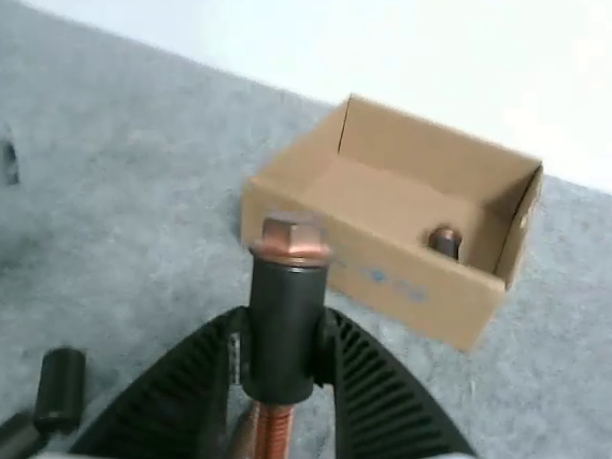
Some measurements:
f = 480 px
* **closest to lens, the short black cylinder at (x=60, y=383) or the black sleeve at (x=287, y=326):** the black sleeve
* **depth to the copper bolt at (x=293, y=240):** 112 mm
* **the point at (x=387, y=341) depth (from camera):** 263 mm
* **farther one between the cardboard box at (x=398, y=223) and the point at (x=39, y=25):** the point at (x=39, y=25)
